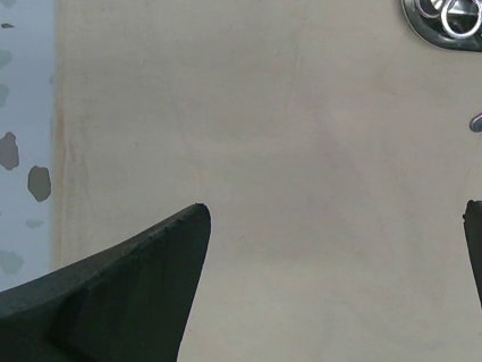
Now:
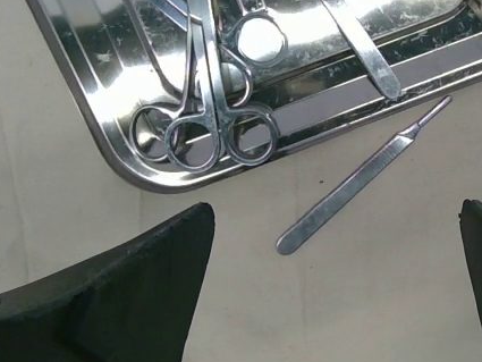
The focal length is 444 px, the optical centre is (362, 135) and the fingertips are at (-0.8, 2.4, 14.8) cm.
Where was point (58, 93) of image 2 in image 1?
out of view
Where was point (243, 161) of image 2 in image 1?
out of view
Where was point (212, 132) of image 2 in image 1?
[481, 12]
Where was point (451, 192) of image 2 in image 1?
out of view
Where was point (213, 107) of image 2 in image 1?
out of view
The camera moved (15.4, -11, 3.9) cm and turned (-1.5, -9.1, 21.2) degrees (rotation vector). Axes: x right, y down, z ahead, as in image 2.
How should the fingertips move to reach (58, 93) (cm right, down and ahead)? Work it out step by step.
Same point in image 1: out of view, so can't triangulate
Depth: about 21.4 cm
Right of the camera: about -14.9 cm
Down from the camera: about -2.0 cm
Offset = (right, down, depth) - fingertips = (-14.9, -2.0, 21.4) - (-0.8, 2.4, 14.8) = (-14.1, -4.4, 6.6) cm
Between the fingers? no
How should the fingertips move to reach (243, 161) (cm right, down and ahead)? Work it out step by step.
Same point in image 1: out of view, so can't triangulate
Depth: about 22.3 cm
Right of the camera = (x - centre x) * depth / focal length = (243 - 362) * 22.3 / 444 = -6.0 cm
Down from the camera = (y - centre y) * depth / focal length = (161 - 135) * 22.3 / 444 = 1.3 cm
Offset = (right, down, depth) - fingertips = (-6.0, 1.3, 22.3) - (-0.8, 2.4, 14.8) = (-5.2, -1.1, 7.5) cm
Between the fingers? no
